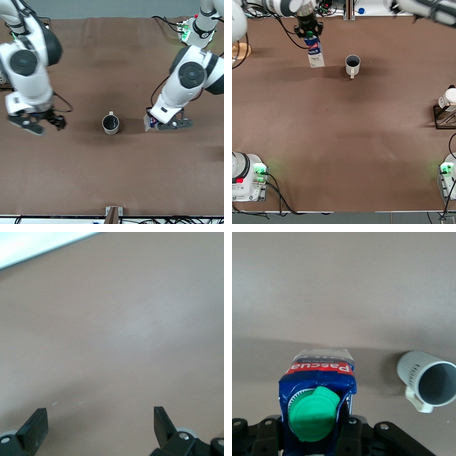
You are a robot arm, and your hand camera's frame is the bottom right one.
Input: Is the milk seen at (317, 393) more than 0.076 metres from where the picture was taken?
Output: Yes.
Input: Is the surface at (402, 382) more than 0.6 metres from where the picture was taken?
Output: No.
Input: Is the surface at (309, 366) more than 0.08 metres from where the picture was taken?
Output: Yes.
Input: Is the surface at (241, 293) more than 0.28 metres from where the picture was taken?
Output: Yes.
